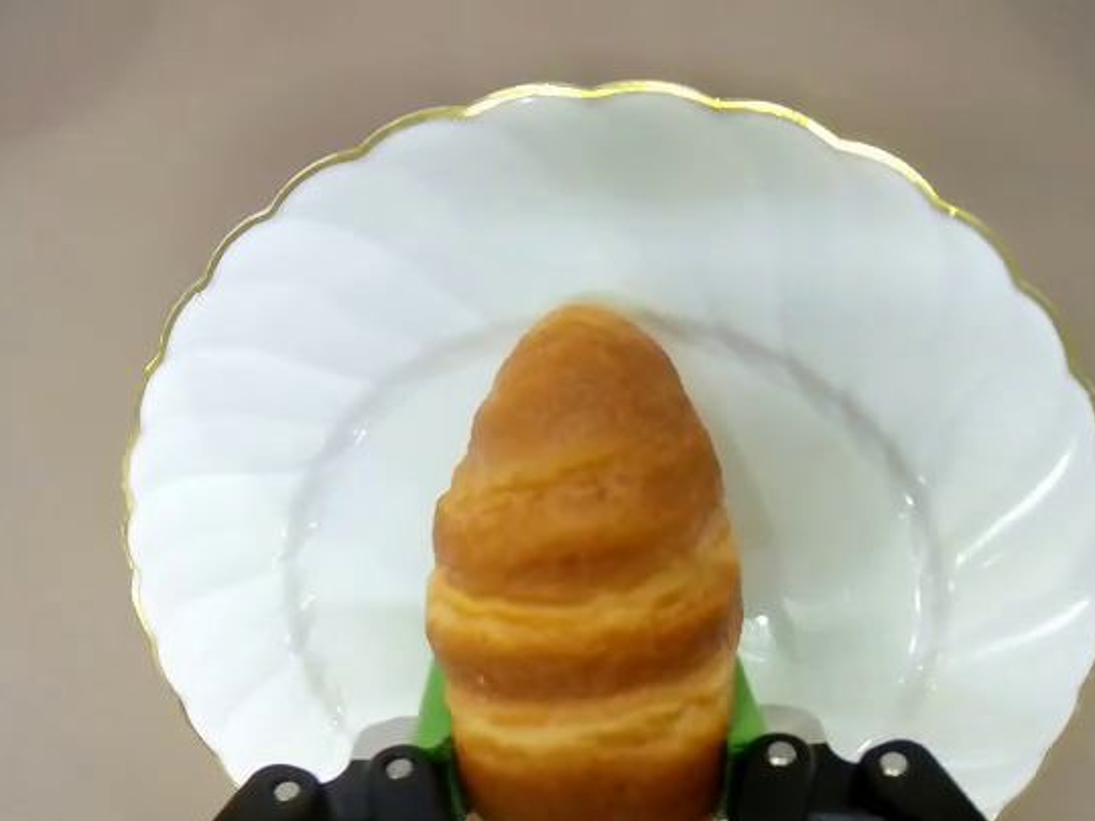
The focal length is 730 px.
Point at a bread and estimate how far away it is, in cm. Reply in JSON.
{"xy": [586, 598], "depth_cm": 9.9}
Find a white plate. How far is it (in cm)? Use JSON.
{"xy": [915, 332], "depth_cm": 10.6}
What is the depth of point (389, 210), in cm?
11.3
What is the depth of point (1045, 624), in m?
0.12
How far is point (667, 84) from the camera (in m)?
0.11
